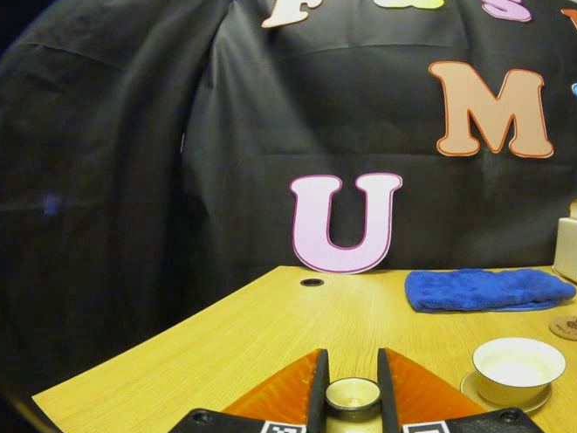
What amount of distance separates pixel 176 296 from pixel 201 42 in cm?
85.2

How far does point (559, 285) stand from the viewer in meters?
0.300

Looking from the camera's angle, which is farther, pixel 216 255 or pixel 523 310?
pixel 216 255

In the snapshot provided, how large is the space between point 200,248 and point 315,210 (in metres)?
0.338

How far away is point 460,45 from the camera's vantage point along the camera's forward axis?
1.863ft

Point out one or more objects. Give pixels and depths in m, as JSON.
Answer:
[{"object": "blue towel", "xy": [489, 290], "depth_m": 0.379}, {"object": "lid", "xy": [353, 395], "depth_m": 0.087}, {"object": "tabletop", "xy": [285, 337], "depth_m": 0.349}, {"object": "teacup", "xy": [518, 365], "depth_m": 0.144}, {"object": "coaster", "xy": [575, 327], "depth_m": 0.197}]

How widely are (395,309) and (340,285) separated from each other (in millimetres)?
182

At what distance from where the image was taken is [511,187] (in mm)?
547

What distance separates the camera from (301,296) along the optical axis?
53.2 cm

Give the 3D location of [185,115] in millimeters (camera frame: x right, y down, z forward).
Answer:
(-301, -312, 699)

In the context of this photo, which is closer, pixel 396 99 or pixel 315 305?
pixel 315 305

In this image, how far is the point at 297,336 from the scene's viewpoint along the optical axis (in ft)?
1.153

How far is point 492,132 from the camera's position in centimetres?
54.8

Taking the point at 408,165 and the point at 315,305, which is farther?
the point at 408,165

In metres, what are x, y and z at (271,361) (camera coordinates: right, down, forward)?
(-0.028, 0.187, 0.283)

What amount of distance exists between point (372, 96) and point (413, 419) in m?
0.797

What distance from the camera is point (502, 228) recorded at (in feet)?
1.859

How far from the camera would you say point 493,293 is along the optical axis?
0.359 meters
